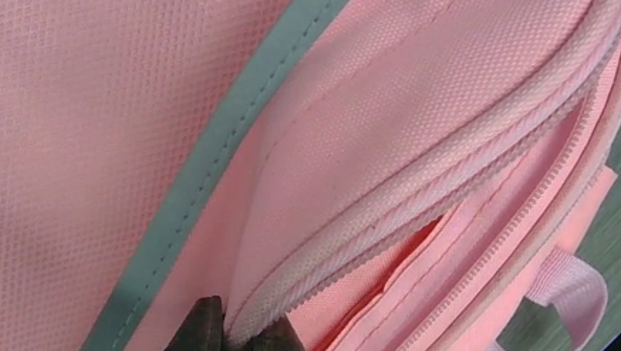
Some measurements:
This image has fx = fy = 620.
Which is nearer to the camera, would you say: the grey reflective strip @ (239,134) or point (338,155)?
[A] the grey reflective strip @ (239,134)
[B] point (338,155)
=> [B]
please estimate depth for point (176,44)
[A] 0.17m
[B] 0.27m
=> [A]
Q: distance between the grey reflective strip @ (239,134) and point (333,208)?
[A] 0.05m
[B] 0.12m
=> [A]
What depth would a depth sensor at the camera report for point (189,122)?
[A] 0.17m
[B] 0.10m
[C] 0.31m
=> [A]
distance camera point (333,208)
[A] 0.18m
[B] 0.12m
=> [B]
Estimate depth: point (211,263).
[A] 0.18m
[B] 0.12m
[C] 0.08m
=> [A]
